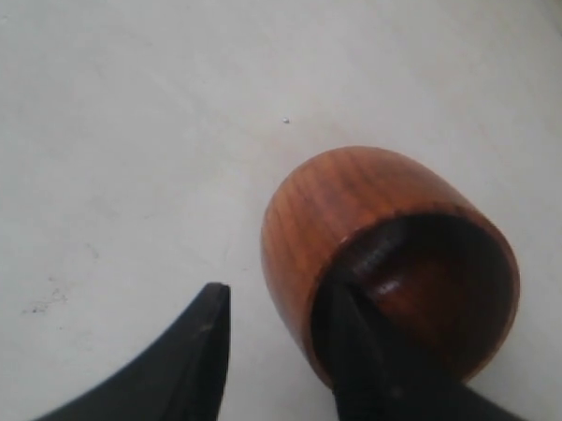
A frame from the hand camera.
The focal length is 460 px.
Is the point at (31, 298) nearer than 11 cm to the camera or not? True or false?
false
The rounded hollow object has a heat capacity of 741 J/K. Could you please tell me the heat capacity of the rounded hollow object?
741 J/K
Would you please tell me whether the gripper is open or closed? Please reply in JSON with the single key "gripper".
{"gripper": "open"}
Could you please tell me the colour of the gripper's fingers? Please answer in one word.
Black
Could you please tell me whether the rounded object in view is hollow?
Yes, the rounded object is hollow.
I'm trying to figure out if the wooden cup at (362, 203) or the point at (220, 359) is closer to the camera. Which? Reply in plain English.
It looks like the point at (220, 359) is nearer.
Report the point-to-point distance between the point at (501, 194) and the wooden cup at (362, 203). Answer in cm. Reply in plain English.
11.6 cm or so.
